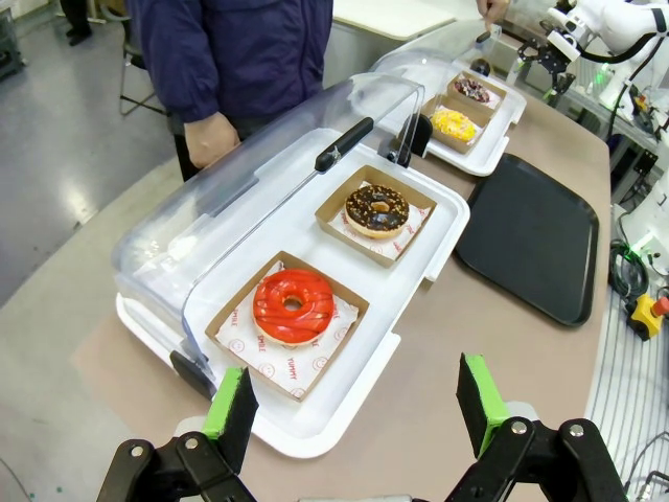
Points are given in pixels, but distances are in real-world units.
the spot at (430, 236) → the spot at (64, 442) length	1271 millimeters
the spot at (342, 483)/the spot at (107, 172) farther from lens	the spot at (107, 172)
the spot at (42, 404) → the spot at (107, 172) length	1128 millimeters
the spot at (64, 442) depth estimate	912 millimeters
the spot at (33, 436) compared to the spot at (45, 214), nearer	the spot at (33, 436)
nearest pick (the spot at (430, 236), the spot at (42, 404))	the spot at (430, 236)
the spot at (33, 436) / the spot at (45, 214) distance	1019 millimeters
